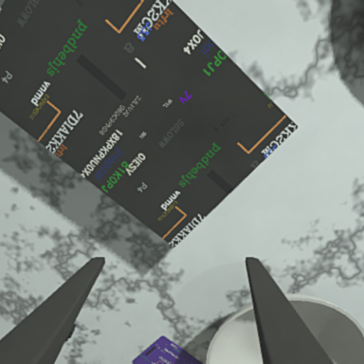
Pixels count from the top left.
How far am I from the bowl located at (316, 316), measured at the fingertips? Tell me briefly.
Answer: About 23.2 centimetres from the bowl located at (316, 316).
